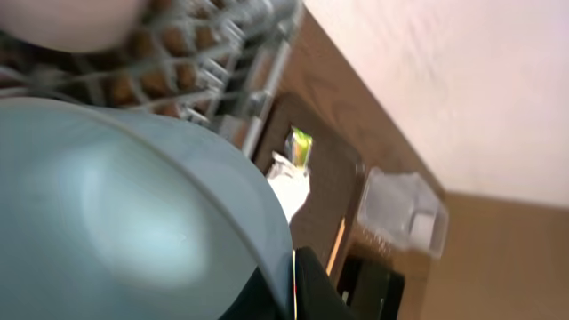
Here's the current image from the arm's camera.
Q: Depth reading at the spot at pixel 228,287? A rough figure will do. Write numbers in words.
A: one hundred nineteen millimetres
Q: Tell me how far into the scene the bowl located at 133,204 sits, measured from the camera. A rough figure will do. Write numbers in words.
A: one hundred thirty-one millimetres
Q: Report the depth value at the spot at pixel 461,199. A rough figure will do. Write numbers in words.
A: one thousand eighty millimetres
Q: Quick one: depth of the spot at pixel 342,102? A rough figure will do. Write numbers in words.
A: five hundred eighty-five millimetres
